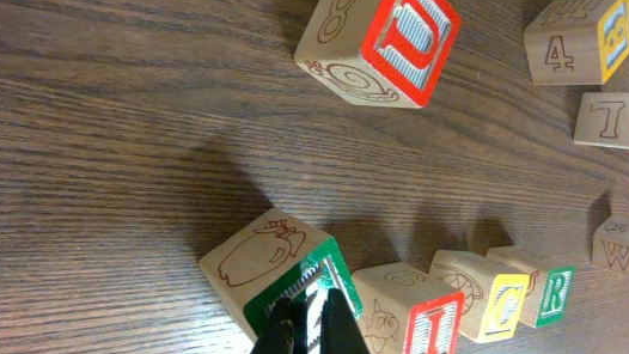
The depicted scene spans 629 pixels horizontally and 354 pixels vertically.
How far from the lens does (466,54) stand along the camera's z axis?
0.167 metres

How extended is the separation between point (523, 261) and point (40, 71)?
0.209 metres

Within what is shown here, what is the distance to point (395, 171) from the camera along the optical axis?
0.155 metres

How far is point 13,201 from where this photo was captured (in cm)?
8.5

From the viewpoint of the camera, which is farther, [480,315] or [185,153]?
[480,315]

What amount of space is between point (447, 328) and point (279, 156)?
8.8cm

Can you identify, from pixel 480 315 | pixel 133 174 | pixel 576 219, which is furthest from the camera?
pixel 576 219

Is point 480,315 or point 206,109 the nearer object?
point 206,109

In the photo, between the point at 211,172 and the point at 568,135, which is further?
the point at 568,135

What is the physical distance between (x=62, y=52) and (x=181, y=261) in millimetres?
61

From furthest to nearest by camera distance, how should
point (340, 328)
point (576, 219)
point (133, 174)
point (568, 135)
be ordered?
point (576, 219), point (568, 135), point (133, 174), point (340, 328)

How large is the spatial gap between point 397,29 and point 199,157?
0.208ft

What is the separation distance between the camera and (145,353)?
109 mm

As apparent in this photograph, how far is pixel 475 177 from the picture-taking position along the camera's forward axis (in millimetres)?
188

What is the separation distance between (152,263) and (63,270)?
2.1 cm

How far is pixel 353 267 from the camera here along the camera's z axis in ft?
0.497

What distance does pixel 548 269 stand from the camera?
18.4 centimetres

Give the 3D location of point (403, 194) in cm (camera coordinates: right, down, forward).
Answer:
(3.6, 0.7, 16.0)

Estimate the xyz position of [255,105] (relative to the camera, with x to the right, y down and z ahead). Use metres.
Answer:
(-0.018, -0.021, 0.115)

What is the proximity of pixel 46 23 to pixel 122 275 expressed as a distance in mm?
64

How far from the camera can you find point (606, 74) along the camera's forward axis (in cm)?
17.7

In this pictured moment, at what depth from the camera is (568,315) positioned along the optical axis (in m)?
0.291

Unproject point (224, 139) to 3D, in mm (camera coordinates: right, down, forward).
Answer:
(-26, -11, 111)
